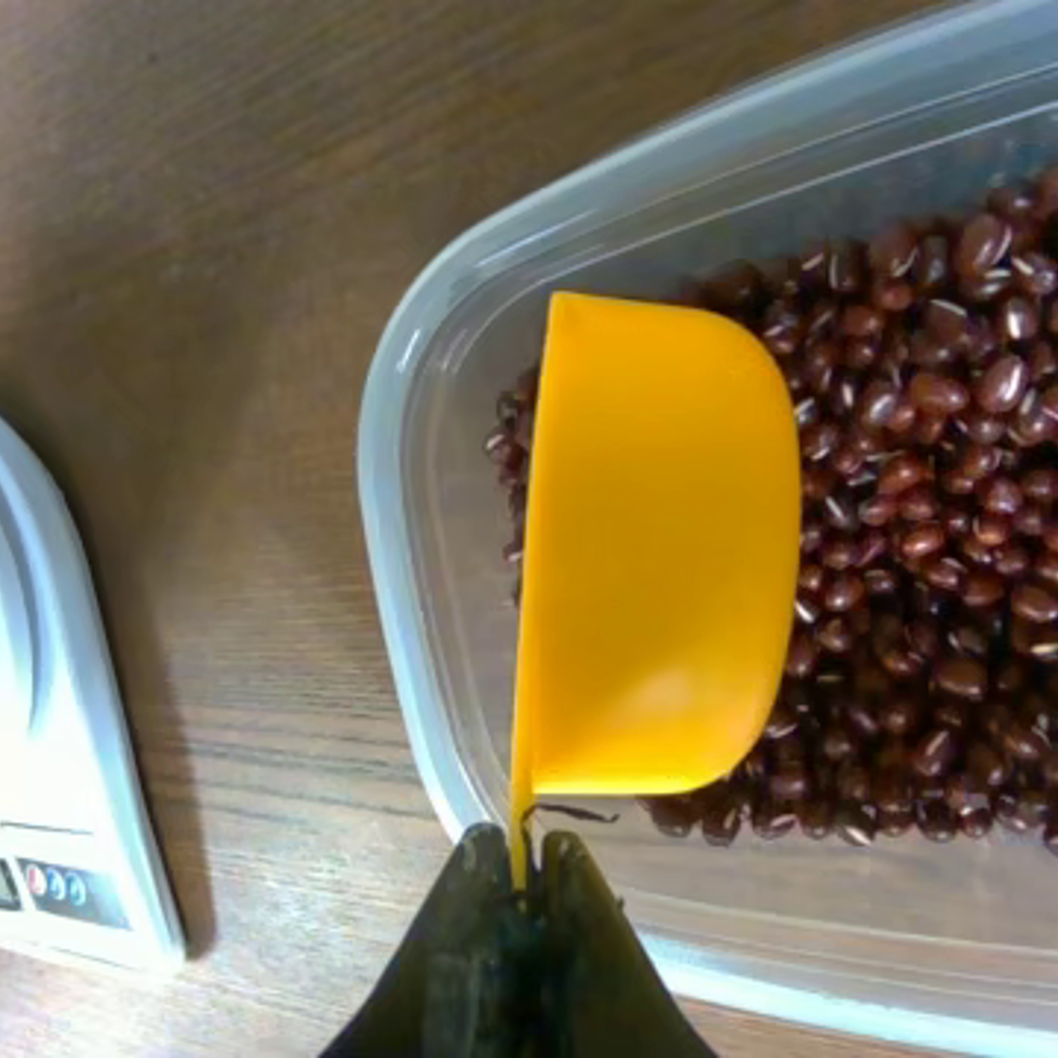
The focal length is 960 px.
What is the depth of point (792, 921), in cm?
20.9
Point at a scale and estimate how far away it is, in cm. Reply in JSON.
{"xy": [22, 792], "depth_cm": 34.2}
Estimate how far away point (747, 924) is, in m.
0.215
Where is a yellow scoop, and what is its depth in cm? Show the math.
Pixel: (662, 548)
Endpoints: (646, 791), (676, 310)
Apparent span = √((676 - 646)² + (791 - 310)²) = 482 px
Physical span ≈ 5.6 cm
Distance from the camera = focal length × physical span / apparent span = 960 × 5.6 / 482 = 11.2 cm
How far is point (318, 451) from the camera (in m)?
0.266
